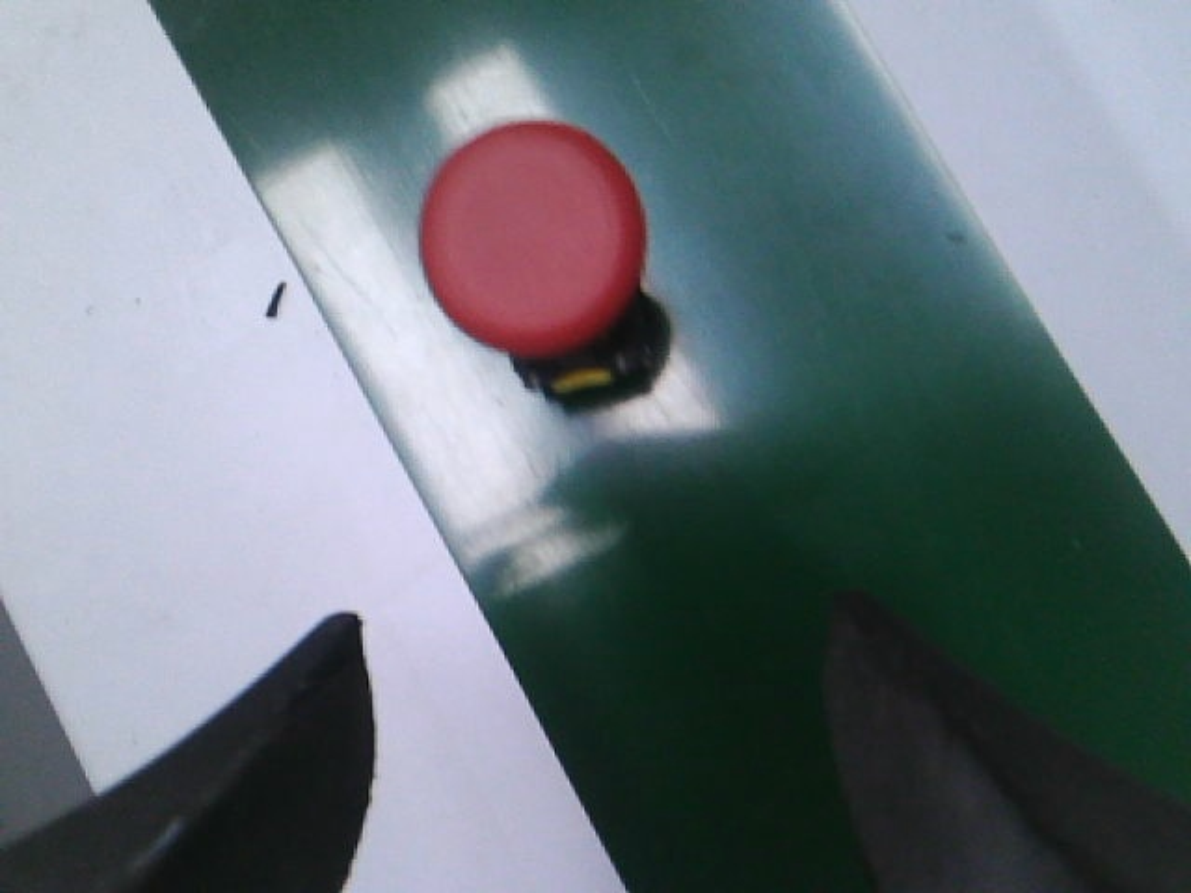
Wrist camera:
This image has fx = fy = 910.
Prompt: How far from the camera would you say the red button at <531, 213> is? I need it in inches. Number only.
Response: 5.7

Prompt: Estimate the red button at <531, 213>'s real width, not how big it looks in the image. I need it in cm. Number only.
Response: 3.6

